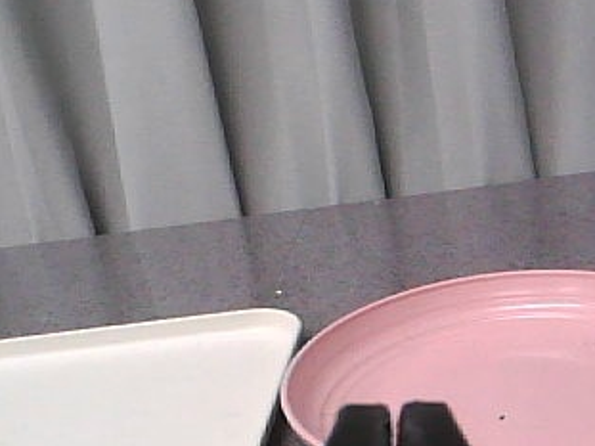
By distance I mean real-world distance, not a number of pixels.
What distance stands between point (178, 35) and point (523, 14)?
28.5 centimetres

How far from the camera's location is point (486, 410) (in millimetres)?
412

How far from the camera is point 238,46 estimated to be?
0.82 meters

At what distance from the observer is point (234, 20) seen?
2.656 feet

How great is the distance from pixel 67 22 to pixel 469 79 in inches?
13.42

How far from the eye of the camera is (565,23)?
0.78m

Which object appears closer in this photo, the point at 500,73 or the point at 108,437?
the point at 108,437

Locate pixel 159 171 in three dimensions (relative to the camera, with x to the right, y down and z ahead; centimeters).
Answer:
(-11.8, -4.4, 83.9)

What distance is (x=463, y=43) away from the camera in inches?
30.57

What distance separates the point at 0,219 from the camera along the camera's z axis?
889mm

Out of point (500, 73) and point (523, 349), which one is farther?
point (500, 73)

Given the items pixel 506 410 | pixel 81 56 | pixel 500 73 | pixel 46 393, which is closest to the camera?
pixel 506 410

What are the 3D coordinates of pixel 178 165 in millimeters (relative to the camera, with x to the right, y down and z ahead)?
(-101, -49, 835)

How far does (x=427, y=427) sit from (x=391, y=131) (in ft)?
2.37

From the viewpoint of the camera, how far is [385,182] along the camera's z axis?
827 mm

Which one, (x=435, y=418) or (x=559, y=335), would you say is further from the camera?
(x=559, y=335)

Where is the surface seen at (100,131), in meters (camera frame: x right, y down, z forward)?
(-0.170, -0.080, 0.852)

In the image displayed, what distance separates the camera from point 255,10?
31.69 inches

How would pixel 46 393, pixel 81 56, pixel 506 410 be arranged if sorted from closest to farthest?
pixel 506 410
pixel 46 393
pixel 81 56

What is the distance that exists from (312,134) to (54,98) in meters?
0.22

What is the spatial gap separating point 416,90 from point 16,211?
1.224ft

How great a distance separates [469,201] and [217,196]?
0.729 feet

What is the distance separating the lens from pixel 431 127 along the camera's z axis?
0.82m
